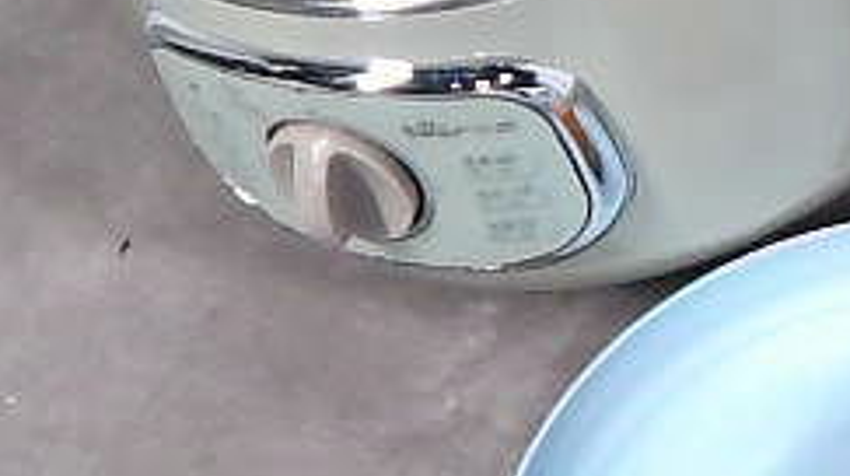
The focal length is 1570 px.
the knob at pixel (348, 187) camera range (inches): 14.4
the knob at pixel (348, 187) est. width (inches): 1.5
